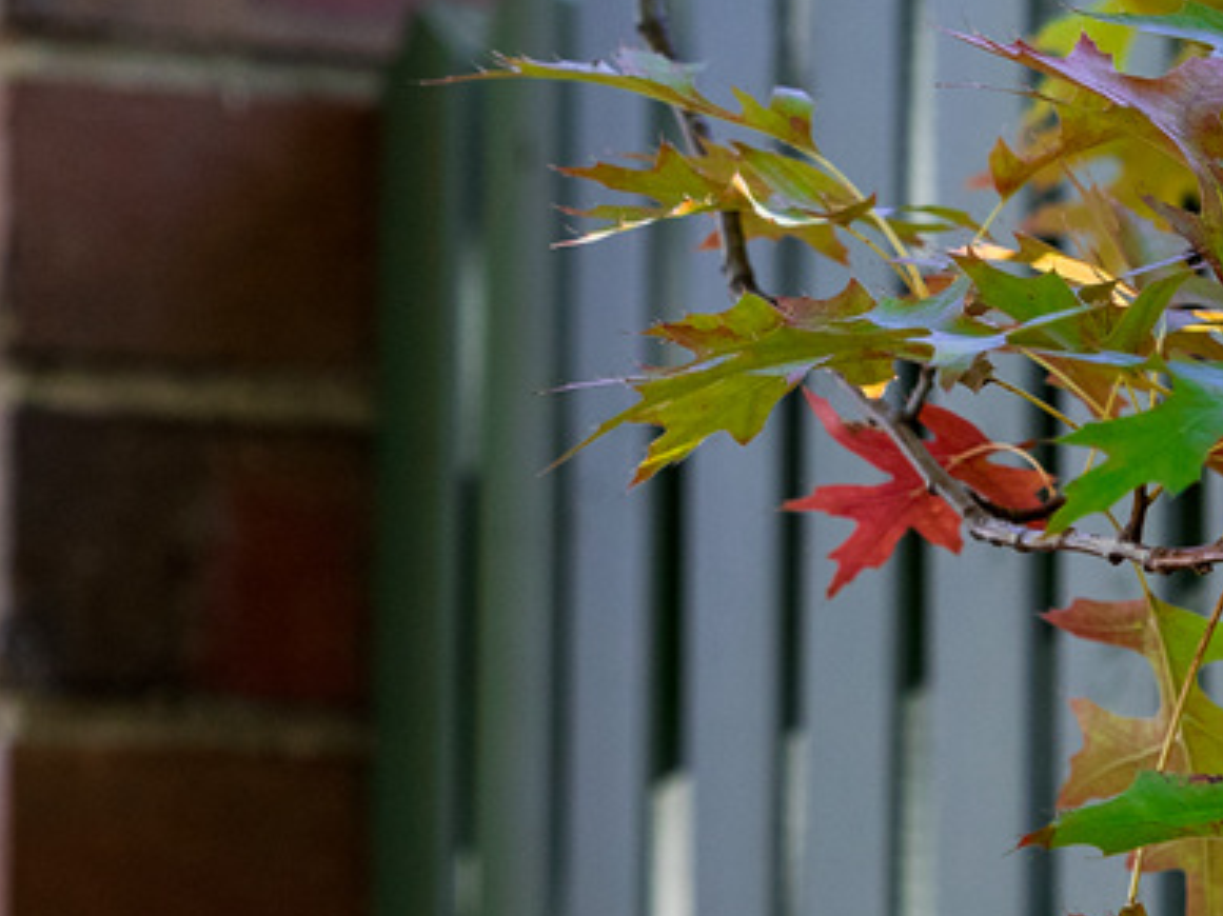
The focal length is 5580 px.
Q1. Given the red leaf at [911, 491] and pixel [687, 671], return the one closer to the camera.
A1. the red leaf at [911, 491]

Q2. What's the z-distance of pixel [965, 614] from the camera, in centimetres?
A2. ~143.3 cm

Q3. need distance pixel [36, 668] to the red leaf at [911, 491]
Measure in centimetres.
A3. ~63.1 cm

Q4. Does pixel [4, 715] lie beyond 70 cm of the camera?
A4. yes

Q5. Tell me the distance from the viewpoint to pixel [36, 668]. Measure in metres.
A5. ~1.616 m

